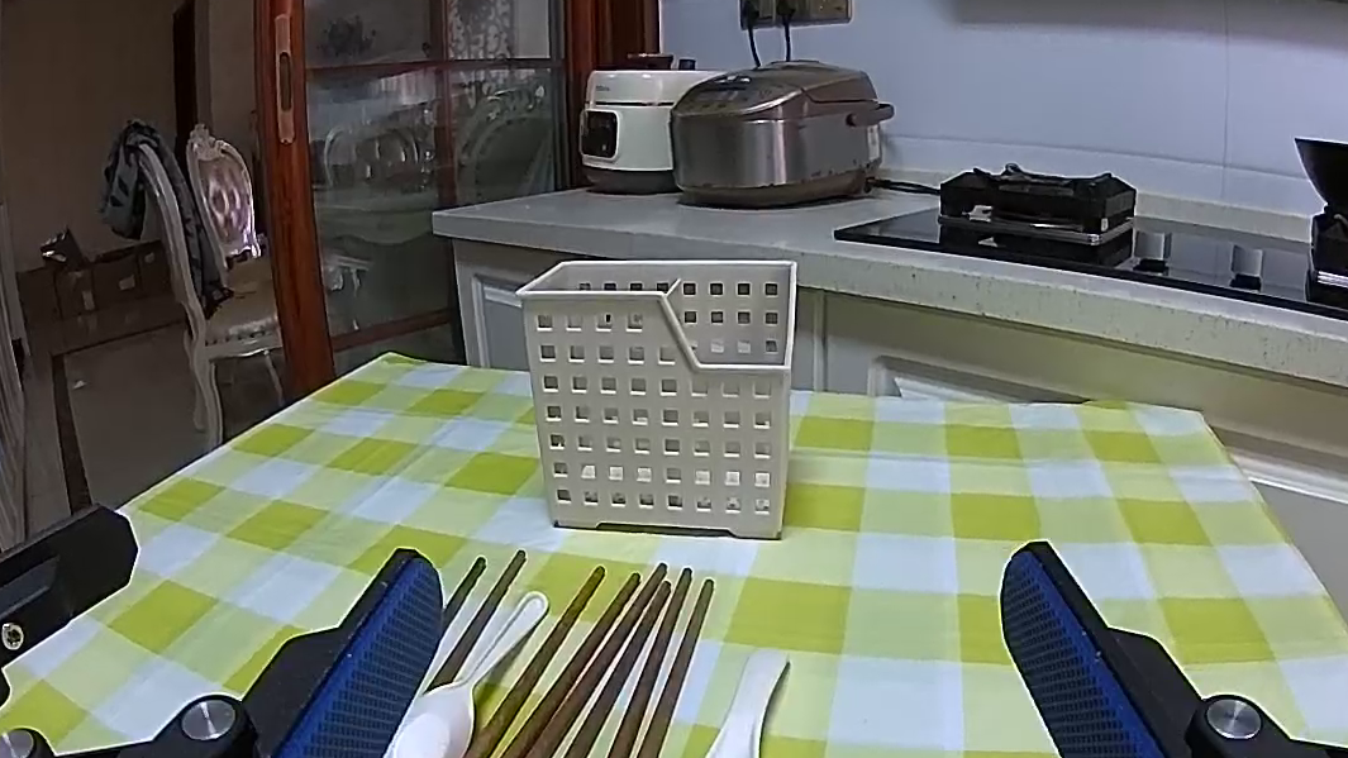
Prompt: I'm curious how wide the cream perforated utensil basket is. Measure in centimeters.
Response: 14.6cm

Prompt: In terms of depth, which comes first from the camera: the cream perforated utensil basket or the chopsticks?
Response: The chopsticks

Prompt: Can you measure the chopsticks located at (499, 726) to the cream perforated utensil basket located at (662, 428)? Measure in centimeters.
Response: 19.1cm

